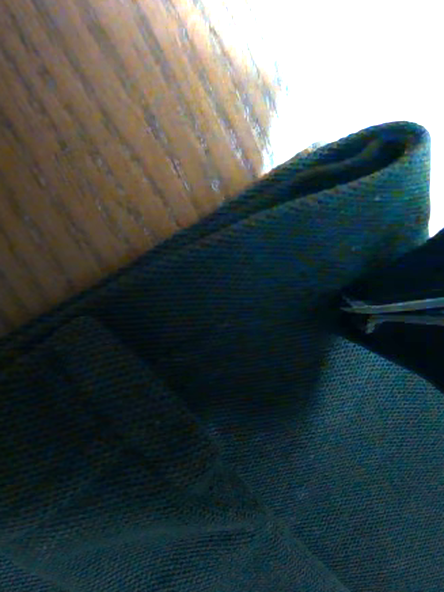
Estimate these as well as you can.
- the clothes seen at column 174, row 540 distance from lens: 3 inches
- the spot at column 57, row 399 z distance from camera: 3 inches
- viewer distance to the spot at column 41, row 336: 3 inches
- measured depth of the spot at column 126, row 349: 3 inches
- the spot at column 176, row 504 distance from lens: 3 inches
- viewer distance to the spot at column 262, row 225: 3 inches
